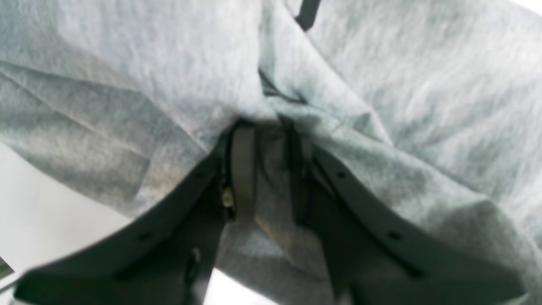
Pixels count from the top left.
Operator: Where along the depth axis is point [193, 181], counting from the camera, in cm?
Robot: 7.8 centimeters
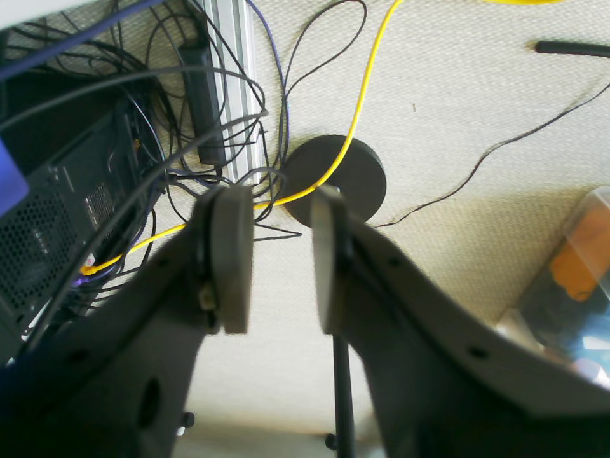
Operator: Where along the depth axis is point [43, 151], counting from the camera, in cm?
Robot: 39.3 centimeters
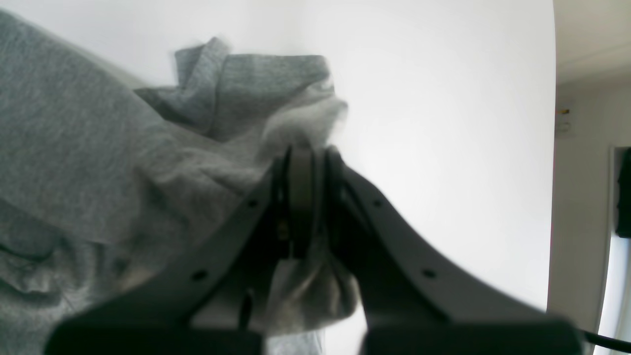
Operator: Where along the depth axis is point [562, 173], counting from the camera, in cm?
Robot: 139.6 centimeters
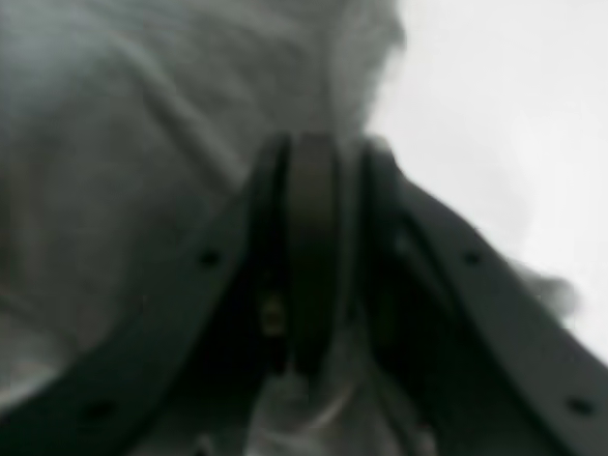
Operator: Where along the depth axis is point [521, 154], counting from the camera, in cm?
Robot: 21.8 centimeters
